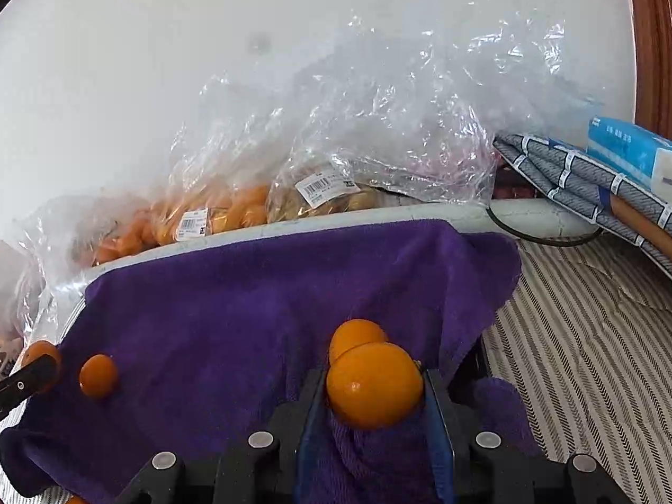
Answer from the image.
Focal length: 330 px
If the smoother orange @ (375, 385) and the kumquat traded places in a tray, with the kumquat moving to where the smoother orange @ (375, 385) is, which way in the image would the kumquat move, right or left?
right

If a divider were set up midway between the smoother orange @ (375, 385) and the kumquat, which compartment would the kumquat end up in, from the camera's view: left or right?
left

